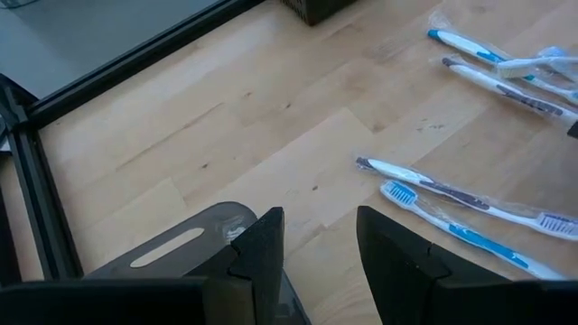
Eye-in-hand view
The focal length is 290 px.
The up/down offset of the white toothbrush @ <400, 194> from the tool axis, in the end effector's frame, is 0.061 meters down.
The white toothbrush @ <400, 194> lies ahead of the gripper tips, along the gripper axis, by 0.146 meters.
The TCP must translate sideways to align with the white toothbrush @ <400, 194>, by 0.089 meters to the right.
